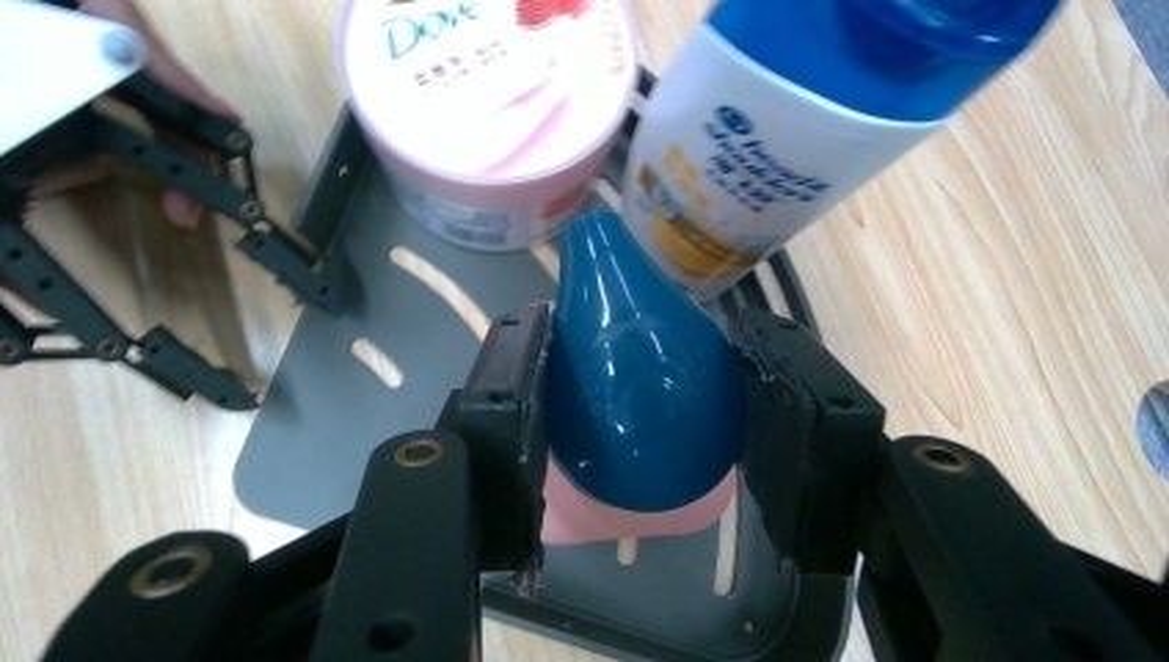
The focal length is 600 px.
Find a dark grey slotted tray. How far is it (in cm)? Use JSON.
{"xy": [310, 426], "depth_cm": 22.9}
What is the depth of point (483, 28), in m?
0.19
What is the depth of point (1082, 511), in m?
0.26
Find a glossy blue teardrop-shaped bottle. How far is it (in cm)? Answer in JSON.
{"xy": [641, 401], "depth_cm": 9.3}
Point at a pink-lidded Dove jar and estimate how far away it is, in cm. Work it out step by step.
Pixel: (483, 84)
Edge pixels: (359, 125), (621, 125)
Size in the image = 621 - 359 = 262 px
Physical size ~ 8.1 cm
Distance from the camera = focal length * physical size / size in the image = 600 * 8.1 / 262 = 18.5 cm
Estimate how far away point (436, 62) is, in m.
0.19
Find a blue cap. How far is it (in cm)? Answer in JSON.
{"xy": [869, 51], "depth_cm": 10.4}
